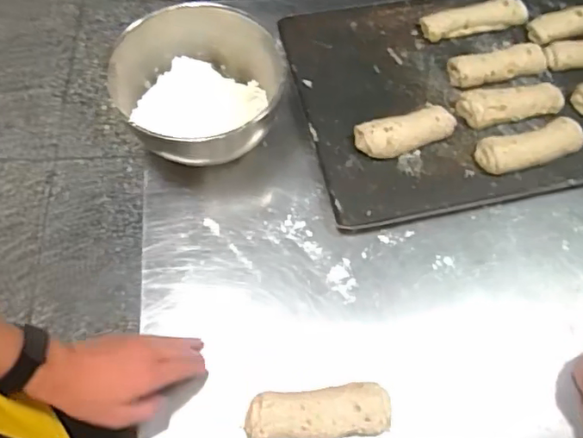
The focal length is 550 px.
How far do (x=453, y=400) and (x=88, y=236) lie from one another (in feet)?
3.832

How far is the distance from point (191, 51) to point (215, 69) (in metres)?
0.043

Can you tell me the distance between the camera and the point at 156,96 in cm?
78.5

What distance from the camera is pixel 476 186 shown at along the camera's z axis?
30.26 inches

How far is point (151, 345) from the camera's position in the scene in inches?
22.85

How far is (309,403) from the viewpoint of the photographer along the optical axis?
60.6 centimetres

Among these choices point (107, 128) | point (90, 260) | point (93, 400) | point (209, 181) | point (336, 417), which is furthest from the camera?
point (107, 128)

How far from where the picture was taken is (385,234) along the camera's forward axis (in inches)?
28.76

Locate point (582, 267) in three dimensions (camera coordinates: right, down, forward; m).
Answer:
(0.388, 0.065, 0.723)

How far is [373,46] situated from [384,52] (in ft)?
0.068

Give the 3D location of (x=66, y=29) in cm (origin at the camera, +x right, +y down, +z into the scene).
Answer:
(-73.4, -61.9, 185.2)

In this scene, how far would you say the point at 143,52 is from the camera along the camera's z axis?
0.765 meters

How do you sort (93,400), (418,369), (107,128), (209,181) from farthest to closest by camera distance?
(107,128), (209,181), (418,369), (93,400)

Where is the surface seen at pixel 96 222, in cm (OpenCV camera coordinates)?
(-53.3, 0.8, 154.9)

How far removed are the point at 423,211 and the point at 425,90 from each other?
23.2 centimetres

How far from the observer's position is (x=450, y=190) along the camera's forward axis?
765 mm

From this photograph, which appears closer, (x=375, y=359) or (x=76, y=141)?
(x=375, y=359)

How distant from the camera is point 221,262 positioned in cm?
71.0

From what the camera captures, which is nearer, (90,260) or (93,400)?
(93,400)

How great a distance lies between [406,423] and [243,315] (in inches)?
9.09

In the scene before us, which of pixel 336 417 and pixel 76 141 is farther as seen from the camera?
pixel 76 141

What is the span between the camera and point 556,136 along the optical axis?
30.15 inches

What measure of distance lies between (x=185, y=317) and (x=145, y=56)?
36.0 centimetres
